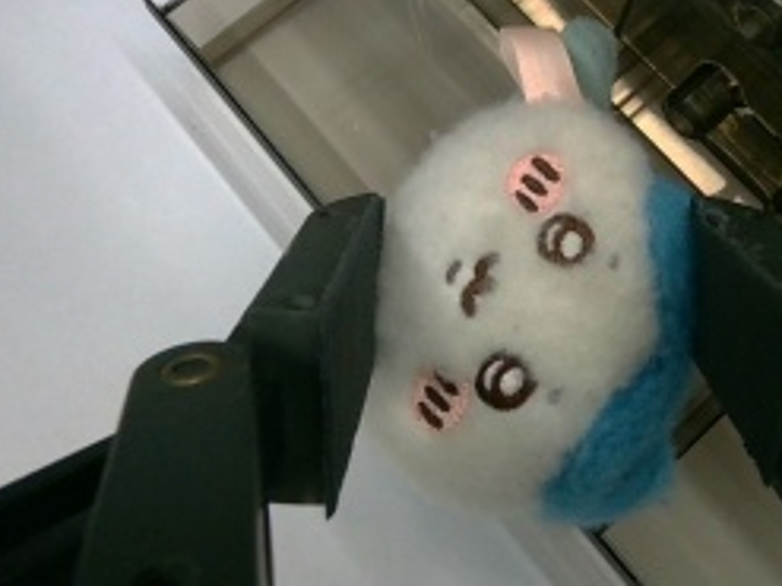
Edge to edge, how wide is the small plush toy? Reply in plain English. Probably around 4.0 cm.
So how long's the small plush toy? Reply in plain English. close to 6.6 cm
